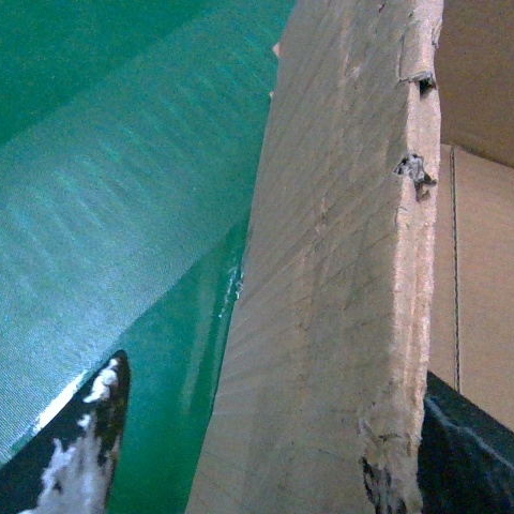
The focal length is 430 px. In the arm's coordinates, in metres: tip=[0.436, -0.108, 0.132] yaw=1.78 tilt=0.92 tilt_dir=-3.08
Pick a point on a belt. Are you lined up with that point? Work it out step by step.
Belt: at (28, 214)
Where the gripper would land, going straight down: (181, 409)
Gap right in the picture ≈ -0.099 m
Gap up in the picture ≈ 0.120 m
Picture right, in the arm's axes = (cos(yaw), sin(yaw)) = (cos(1.78), sin(1.78)) = (-0.208, 0.978)
Picture up, in the arm's axes = (-sin(yaw), cos(yaw)) = (-0.978, -0.208)
Move = gap right × picture right + gap up × picture up = -0.099 × (-0.208, 0.978) + 0.120 × (-0.978, -0.208) = (-0.097, -0.122) m
Goal = tip + move = (0.436, -0.108) + (-0.097, -0.122) = (0.339, -0.230) m
Length of the move = √((-0.097)² + (-0.122)²) = 0.156 m
Lined up (within 0.02 m)? 0.156 ≥ 0.02, so no
